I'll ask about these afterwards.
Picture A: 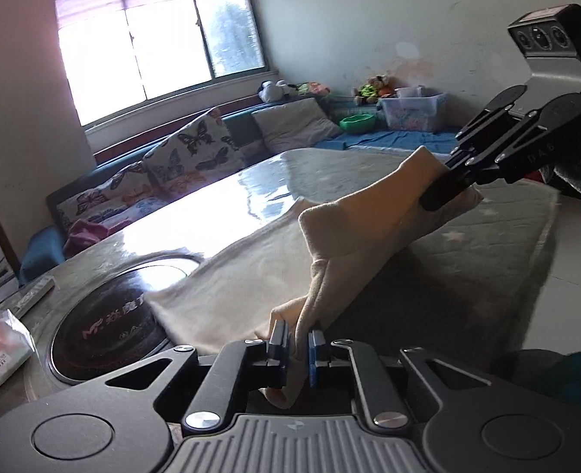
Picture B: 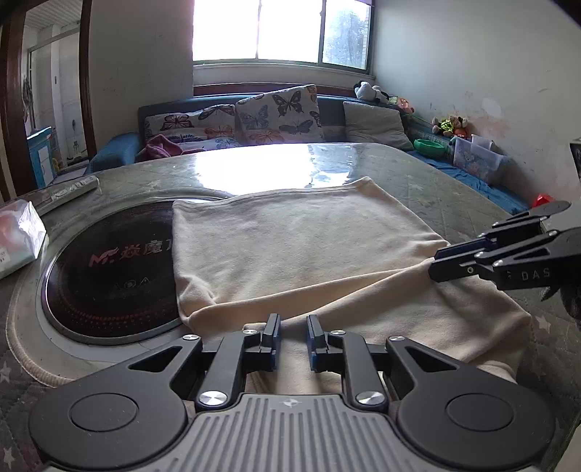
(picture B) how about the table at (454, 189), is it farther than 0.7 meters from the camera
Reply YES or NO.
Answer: NO
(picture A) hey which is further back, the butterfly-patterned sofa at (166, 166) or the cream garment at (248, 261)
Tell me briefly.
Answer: The butterfly-patterned sofa sits farther back.
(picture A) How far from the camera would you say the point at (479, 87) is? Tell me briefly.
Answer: 1.77 meters.
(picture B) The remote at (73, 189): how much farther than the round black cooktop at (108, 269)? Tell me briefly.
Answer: It's 0.12 meters farther away.
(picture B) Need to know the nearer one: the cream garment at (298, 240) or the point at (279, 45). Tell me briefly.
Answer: It looks like the cream garment at (298, 240) is nearer.
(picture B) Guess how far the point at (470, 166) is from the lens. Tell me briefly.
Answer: That's 1.68 meters.
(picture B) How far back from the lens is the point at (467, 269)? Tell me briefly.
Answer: I'd say 0.17 meters.
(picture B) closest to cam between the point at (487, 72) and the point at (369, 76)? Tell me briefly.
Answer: That would be the point at (487, 72).
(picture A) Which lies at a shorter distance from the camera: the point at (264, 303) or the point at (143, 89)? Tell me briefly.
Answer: The point at (264, 303) sits closer.
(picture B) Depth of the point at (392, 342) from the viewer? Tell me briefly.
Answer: I'd say 0.10 meters.
